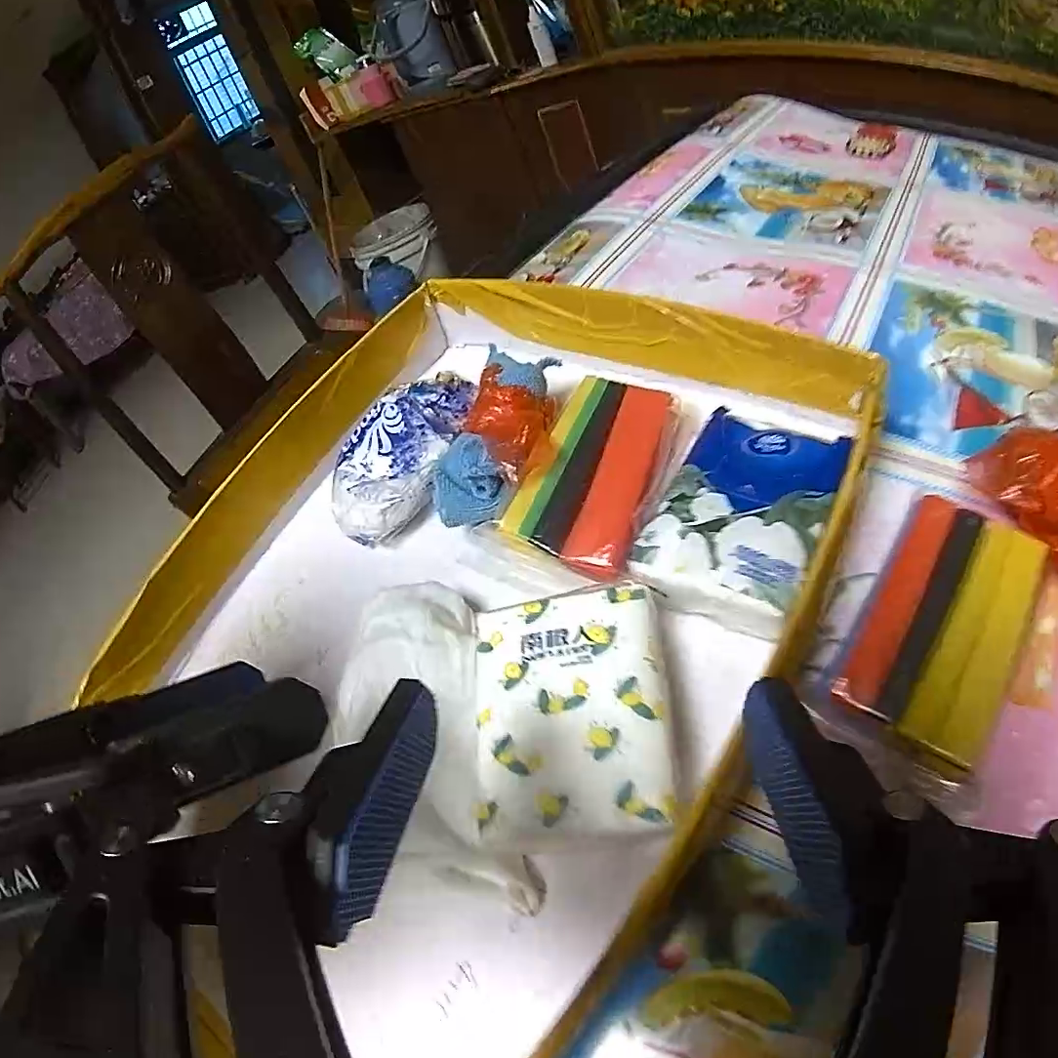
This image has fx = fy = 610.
**Question:** Looking at the picture, what's the actual width of the lemon-print tissue pack at (x=572, y=682)?
Options: 5.2cm | 2.4cm | 0.5cm | 1.1cm
**Answer:** 5.2cm

**Question:** I'd like the distance from the camera to the lemon-print tissue pack at (x=572, y=682).
Options: 15.9cm | 10.2cm
**Answer:** 15.9cm

**Question:** What's the distance from my viewpoint to the orange bag at (x=1044, y=475)?
Options: 60.2cm | 30.4cm | 15.3cm
**Answer:** 15.3cm

**Question:** need distance the orange bag at (x=1044, y=475) to the lemon-print tissue pack at (x=572, y=682)
Options: 24.4cm | 16.1cm
**Answer:** 16.1cm

